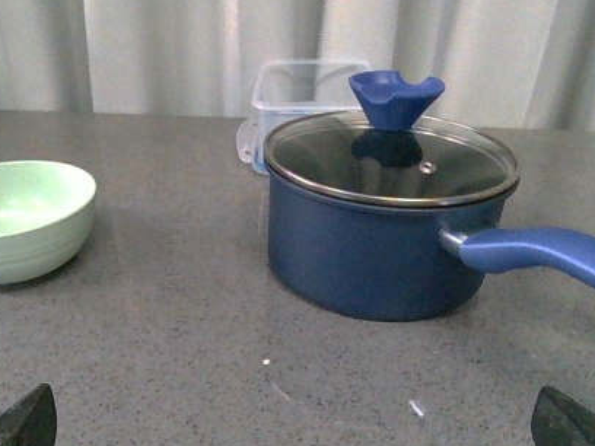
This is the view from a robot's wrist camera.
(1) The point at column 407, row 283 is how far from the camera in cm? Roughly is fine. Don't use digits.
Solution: thirty-six centimetres
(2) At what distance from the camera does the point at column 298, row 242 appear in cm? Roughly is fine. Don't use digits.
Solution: thirty-eight centimetres
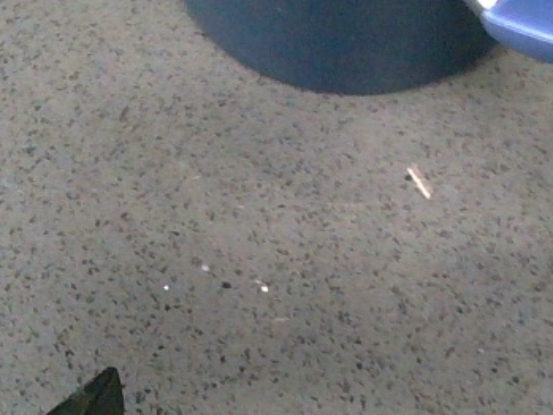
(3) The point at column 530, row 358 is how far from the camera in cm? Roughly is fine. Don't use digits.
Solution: twenty-one centimetres
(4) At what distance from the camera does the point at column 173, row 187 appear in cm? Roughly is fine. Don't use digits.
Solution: twenty-four centimetres
